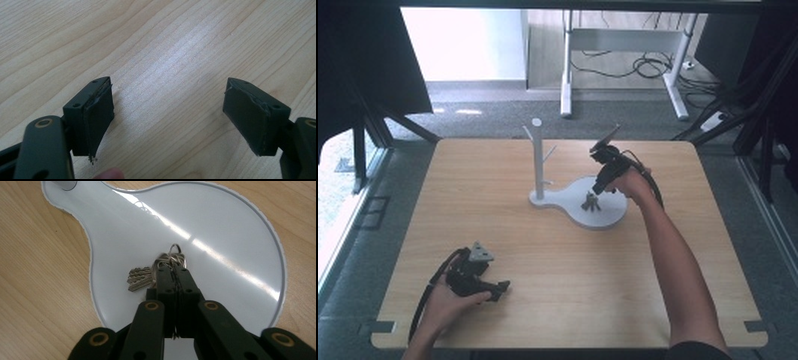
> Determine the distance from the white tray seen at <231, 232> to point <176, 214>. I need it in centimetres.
around 5.0 cm
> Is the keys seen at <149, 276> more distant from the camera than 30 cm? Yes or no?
no
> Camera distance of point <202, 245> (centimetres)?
around 14.4 cm
